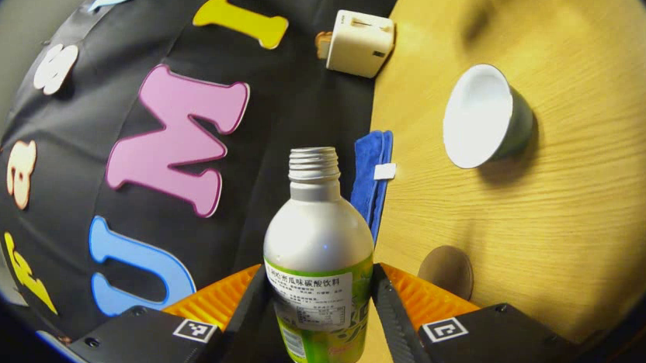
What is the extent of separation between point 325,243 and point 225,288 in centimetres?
5.6

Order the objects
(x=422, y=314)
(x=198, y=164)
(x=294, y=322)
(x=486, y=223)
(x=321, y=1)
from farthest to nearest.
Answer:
(x=321, y=1), (x=198, y=164), (x=486, y=223), (x=294, y=322), (x=422, y=314)

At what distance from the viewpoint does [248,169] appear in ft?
1.551

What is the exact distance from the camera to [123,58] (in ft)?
1.361

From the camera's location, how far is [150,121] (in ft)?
1.366

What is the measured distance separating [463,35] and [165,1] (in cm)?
87.3

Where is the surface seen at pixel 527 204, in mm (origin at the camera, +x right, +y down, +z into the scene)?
(118, 20, 109)

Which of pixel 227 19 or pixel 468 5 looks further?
pixel 227 19

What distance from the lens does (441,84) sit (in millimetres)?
260

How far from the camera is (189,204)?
414 millimetres

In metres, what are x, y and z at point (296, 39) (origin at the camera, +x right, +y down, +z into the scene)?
(-0.078, -0.459, 0.615)

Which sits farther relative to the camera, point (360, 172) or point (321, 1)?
point (321, 1)

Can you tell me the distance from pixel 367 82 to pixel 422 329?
70.5cm

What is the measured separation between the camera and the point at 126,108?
401 mm

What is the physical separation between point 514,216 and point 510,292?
53mm

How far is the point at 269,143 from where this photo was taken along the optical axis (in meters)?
0.503

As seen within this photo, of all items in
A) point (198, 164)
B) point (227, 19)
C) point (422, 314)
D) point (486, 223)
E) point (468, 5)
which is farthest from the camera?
point (227, 19)

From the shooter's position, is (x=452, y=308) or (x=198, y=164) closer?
(x=452, y=308)

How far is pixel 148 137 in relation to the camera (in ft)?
1.340

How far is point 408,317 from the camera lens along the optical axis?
0.081 m

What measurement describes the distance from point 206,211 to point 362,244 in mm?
391

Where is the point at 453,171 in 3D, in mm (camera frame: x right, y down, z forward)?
(118, -8, 207)

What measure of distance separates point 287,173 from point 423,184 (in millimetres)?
300
